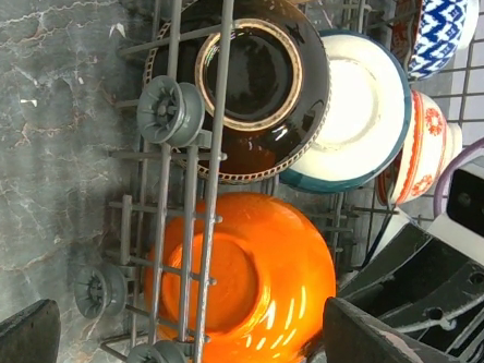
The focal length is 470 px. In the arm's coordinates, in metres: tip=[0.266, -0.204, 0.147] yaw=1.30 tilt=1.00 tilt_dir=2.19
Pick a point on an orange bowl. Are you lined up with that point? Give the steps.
Orange bowl: pixel (273, 273)
Going straight down, the gripper lands at: (4, 253)
Offset right in the picture ≈ 0.093 m
Offset up in the picture ≈ -0.009 m
Picture right, in the arm's axes = (cos(yaw), sin(yaw)) = (cos(1.30), sin(1.30)) = (0.267, 0.964)
Picture up, in the arm's axes = (-sin(yaw), cos(yaw)) = (-0.964, 0.267)
Move = offset right × picture right + offset up × picture up = 0.093 × (0.267, 0.964) + (-0.009) × (-0.964, 0.267) = (0.034, 0.087) m
New position = tip + move = (0.266, -0.204) + (0.034, 0.087) = (0.300, -0.117) m
Distance to move = √(0.034² + 0.087²) = 0.093 m
Lined up (within 0.02 m)? 0.093 ≥ 0.02, so no
